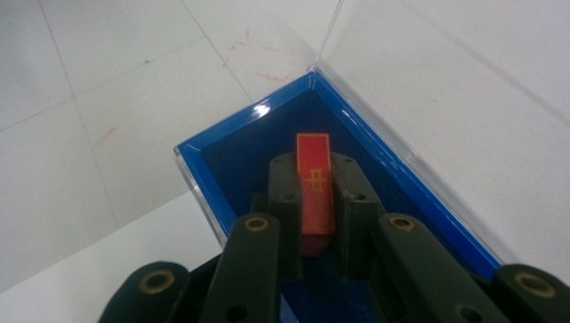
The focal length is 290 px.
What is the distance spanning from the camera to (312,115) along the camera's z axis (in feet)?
0.477

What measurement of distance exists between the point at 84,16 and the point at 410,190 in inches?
9.82

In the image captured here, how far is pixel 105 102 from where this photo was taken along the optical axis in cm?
17.7

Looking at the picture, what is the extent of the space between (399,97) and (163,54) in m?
0.151

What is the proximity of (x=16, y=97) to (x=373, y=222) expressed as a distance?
22.7cm

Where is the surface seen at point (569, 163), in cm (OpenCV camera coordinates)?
(14.0, 0.1, 14.3)

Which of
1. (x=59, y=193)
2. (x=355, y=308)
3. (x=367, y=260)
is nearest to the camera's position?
(x=367, y=260)

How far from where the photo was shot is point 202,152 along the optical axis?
0.139 meters

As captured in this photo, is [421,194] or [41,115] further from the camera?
[41,115]

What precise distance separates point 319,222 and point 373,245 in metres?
0.018

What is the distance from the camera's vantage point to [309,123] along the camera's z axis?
143 millimetres

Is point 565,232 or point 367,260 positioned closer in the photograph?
point 367,260

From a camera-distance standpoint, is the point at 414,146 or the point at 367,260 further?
the point at 414,146

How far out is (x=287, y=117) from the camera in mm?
145

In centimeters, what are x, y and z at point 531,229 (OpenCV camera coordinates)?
(11.1, 3.1, 13.0)

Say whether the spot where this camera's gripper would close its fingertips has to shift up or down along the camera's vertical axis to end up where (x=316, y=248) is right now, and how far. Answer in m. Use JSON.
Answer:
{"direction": "down", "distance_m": 0.021}

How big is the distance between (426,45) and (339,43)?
54 millimetres

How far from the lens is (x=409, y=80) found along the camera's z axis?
170 mm

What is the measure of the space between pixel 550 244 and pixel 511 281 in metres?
0.104

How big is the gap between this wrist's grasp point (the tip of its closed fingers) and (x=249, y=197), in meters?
0.030

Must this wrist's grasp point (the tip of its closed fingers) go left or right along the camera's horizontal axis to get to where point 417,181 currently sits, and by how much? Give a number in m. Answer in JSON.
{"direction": "right", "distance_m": 0.048}

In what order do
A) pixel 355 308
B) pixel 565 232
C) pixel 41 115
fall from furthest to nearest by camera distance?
pixel 41 115, pixel 565 232, pixel 355 308

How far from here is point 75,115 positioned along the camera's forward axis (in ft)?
0.572

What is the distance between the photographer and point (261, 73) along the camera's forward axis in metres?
0.179

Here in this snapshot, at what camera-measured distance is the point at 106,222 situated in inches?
5.68

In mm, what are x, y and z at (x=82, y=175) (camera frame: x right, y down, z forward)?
(-109, 8, 156)

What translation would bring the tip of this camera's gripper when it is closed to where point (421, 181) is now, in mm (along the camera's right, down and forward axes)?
(49, 2, 11)
